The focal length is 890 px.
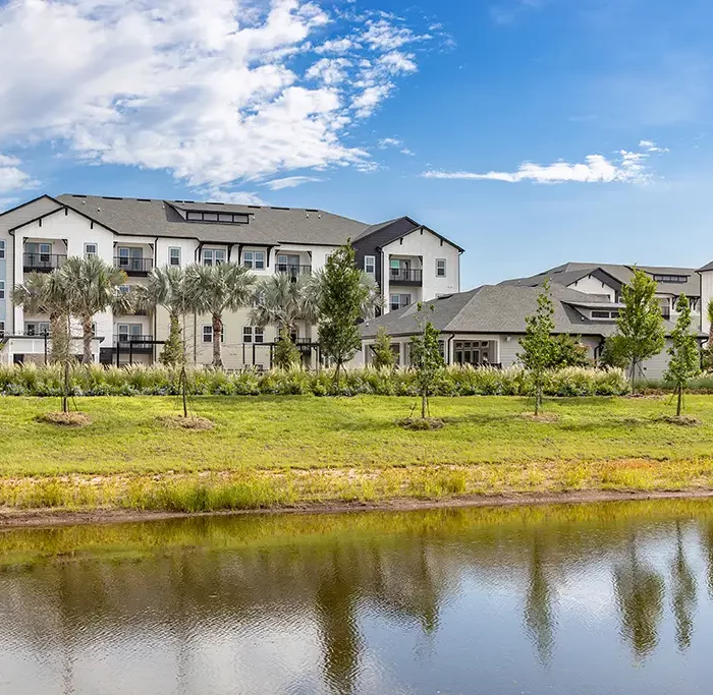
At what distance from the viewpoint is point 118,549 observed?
1358cm

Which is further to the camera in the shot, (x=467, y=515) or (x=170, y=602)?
(x=467, y=515)

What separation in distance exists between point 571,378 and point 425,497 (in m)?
18.0

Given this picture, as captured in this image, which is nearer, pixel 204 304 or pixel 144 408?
pixel 144 408

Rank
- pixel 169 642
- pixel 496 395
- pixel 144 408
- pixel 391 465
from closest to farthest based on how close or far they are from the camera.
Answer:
pixel 169 642
pixel 391 465
pixel 144 408
pixel 496 395

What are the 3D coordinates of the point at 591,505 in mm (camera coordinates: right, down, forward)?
(4648, 3126, 17562)

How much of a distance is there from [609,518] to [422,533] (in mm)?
3778

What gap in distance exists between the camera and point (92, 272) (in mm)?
50000

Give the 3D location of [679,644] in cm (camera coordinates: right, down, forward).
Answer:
(347, 319, 951)

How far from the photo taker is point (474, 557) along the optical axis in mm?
13141

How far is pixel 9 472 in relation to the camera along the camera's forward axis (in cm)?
1873

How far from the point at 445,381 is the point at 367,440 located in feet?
33.2

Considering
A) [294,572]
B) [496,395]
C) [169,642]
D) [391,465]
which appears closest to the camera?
[169,642]

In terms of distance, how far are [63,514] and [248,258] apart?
169 feet

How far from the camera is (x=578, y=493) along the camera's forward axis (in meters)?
18.5

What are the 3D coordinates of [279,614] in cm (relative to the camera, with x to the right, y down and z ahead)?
(-90, 312, 1038)

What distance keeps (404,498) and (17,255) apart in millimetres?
50859

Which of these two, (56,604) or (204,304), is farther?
(204,304)

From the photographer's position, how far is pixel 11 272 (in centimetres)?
6094

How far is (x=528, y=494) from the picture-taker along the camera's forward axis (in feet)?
59.6

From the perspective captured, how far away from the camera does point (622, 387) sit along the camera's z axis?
34156 mm

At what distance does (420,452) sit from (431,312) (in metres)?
26.0

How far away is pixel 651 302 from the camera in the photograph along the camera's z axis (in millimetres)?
34562
